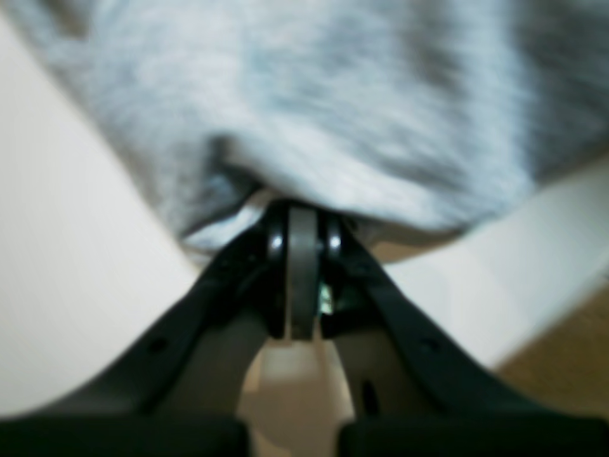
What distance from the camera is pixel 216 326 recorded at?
0.07 meters

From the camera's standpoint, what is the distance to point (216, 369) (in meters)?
0.07

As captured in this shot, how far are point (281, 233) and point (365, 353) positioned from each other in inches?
1.55

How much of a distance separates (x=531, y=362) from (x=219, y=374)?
0.99m

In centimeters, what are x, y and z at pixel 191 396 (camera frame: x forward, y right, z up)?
(6.1, -2.0, -3.0)

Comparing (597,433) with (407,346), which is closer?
(597,433)

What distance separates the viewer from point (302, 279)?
0.10 metres

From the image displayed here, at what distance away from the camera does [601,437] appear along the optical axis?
0.130 ft

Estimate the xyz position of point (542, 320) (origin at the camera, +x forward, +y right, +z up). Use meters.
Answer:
(0.132, 0.091, -0.035)

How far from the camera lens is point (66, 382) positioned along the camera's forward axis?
0.570 feet

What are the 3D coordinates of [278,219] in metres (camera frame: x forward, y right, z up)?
(0.103, -0.008, 0.003)

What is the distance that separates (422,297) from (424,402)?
0.09 metres

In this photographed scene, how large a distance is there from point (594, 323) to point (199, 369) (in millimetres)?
999

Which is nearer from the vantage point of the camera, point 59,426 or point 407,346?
point 59,426

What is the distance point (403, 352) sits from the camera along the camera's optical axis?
6.1 centimetres

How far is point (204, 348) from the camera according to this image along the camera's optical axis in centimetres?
6.6

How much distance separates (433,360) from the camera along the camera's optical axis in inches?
2.33

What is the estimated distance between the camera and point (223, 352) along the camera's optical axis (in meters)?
0.08

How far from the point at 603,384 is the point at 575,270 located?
0.98 m
